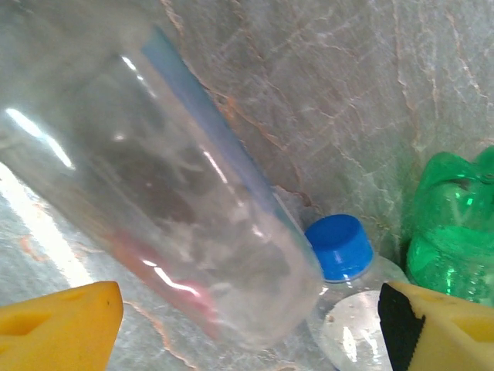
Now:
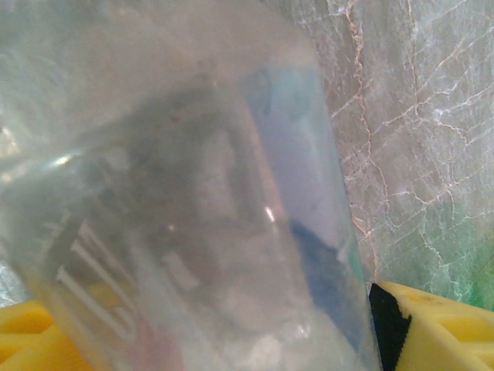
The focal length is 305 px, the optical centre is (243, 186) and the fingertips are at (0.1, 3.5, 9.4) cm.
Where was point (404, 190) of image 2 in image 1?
[307, 107]
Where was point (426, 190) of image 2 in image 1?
[329, 105]
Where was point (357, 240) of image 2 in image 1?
[274, 153]
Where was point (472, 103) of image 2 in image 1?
[352, 25]
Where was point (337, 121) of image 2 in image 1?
[229, 52]
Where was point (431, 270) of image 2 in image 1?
[355, 180]
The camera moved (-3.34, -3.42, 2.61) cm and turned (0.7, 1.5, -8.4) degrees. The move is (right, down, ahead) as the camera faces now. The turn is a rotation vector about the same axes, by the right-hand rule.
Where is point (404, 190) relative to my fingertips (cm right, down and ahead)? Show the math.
Match in image 1: (307, 107)
Lens distortion: small
Corrected for the turn = (307, 107) rotated by (-0.7, -1.5, 8.4) degrees = (309, 121)
Disparity in x = 309 - 404 = -95 px
Pixels from centre = 309 - 243 = 66 px
Depth = (focal length × move right - pixels from centre × move ahead) / disparity = (305 × (-3.34) - 66 × 2.61) / (-95) = (-1018.7 - 172.26) / (-95) = -1190.96 / (-95) = 12.5 cm
Right of the camera = (x - centre x) × depth / focal length = (404 - 243) × 12.5 / 305 = 6.6 cm
Down from the camera = (y - centre y) × depth / focal length = (190 - 186) × 12.5 / 305 = 0.2 cm
Offset = (right, down, depth) - fingertips = (6.6, 0.2, 12.5) - (0.1, 3.5, 9.4) = (6.5, -3.3, 3.1) cm
Between the fingers? no
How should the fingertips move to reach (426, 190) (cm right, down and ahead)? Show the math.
Match in image 1: (329, 105)
Lens distortion: small
Corrected for the turn = (329, 105) rotated by (-0.7, -1.5, 8.4) degrees = (331, 122)
Disparity in x = 331 - 426 = -95 px
Pixels from centre = 331 - 243 = 88 px
Depth = (focal length × move right - pixels from centre × move ahead) / disparity = (305 × (-3.34) - 88 × 2.61) / (-95) = (-1018.7 - 229.68) / (-95) = -1248.38 / (-95) = 13.1 cm
Right of the camera = (x - centre x) × depth / focal length = (426 - 243) × 13.1 / 305 = 7.9 cm
Down from the camera = (y - centre y) × depth / focal length = (190 - 186) × 13.1 / 305 = 0.2 cm
Offset = (right, down, depth) - fingertips = (7.9, 0.2, 13.1) - (0.1, 3.5, 9.4) = (7.8, -3.3, 3.7) cm
Between the fingers? no
